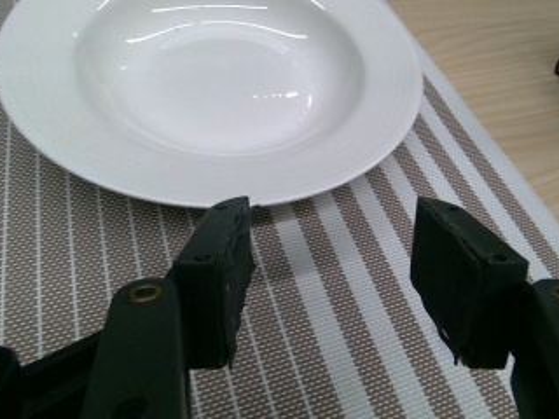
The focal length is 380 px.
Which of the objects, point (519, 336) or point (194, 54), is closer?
point (519, 336)

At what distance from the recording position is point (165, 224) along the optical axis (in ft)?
0.585

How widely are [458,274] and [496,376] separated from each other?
0.351ft

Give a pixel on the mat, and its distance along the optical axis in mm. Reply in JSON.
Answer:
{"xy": [37, 262], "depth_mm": 164}

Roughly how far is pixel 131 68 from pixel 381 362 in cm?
20.2

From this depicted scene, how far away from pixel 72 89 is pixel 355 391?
0.599ft

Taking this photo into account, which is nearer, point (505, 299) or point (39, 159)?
point (505, 299)

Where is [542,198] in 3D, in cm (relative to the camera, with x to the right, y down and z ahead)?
(15.0, -0.6, 20.6)

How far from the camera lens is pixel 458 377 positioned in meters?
0.151

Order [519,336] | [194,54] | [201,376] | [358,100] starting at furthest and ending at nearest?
1. [194,54]
2. [358,100]
3. [201,376]
4. [519,336]

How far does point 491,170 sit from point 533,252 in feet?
0.175

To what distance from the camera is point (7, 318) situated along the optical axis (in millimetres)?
151

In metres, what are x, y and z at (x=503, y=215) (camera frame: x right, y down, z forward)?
(0.121, 0.003, 0.197)

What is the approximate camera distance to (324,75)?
0.228 meters

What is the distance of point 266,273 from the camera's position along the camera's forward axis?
0.169 m

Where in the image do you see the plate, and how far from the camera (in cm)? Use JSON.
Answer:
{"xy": [201, 86], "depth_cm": 22.2}

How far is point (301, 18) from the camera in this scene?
0.244 m

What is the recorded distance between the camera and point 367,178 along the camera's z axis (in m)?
0.203

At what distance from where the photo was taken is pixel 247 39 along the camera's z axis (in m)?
0.247
